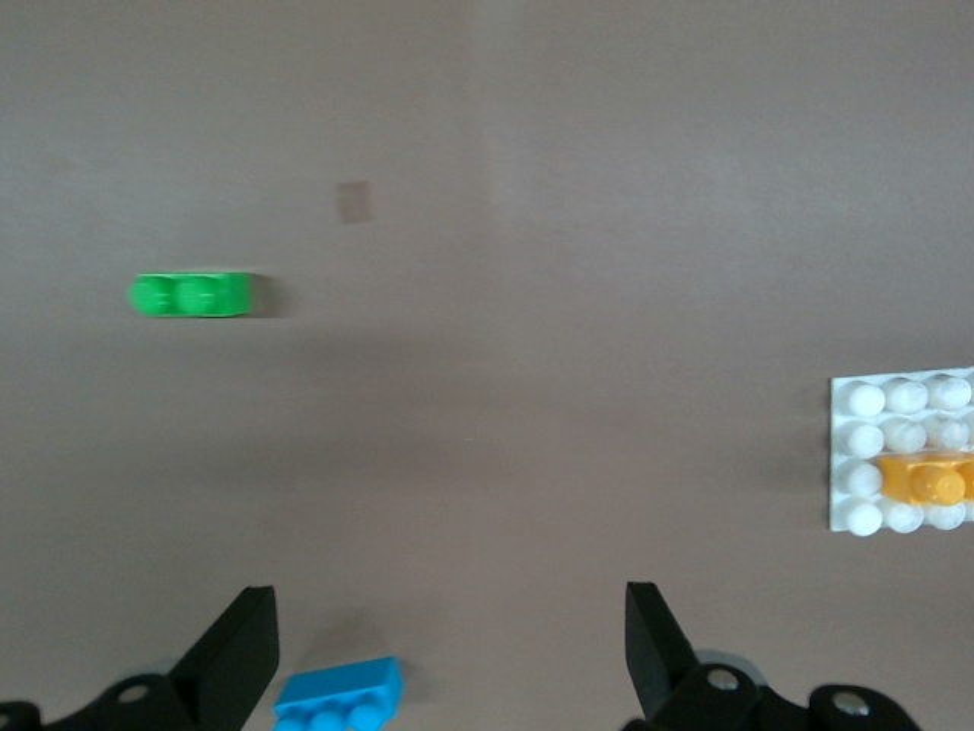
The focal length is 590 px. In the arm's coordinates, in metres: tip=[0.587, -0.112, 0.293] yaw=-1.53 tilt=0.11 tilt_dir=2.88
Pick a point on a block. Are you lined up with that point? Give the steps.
Block: at (356, 696)
Where the gripper would land: (490, 377)
Error right in the image: about -0.111 m
Error up in the image: about -0.251 m
Image right, in the arm's axes = (cos(yaw), sin(yaw)) = (cos(-1.53), sin(-1.53)) = (0.041, -0.999)
Image up, in the arm's axes = (-sin(yaw), cos(yaw)) = (0.999, 0.041)
Move = error right * image right + error up * image up = -0.111 * (0.041, -0.999) + (-0.251) * (0.999, 0.041) = (-0.255, 0.101) m
Goal = tip + move = (0.587, -0.112) + (-0.255, 0.101) = (0.332, -0.011) m
Length of the move = sqrt((-0.255)^2 + 0.101^2) = 0.274 m
Lined up (within 0.02 m)? 0.274 >= 0.02, so no
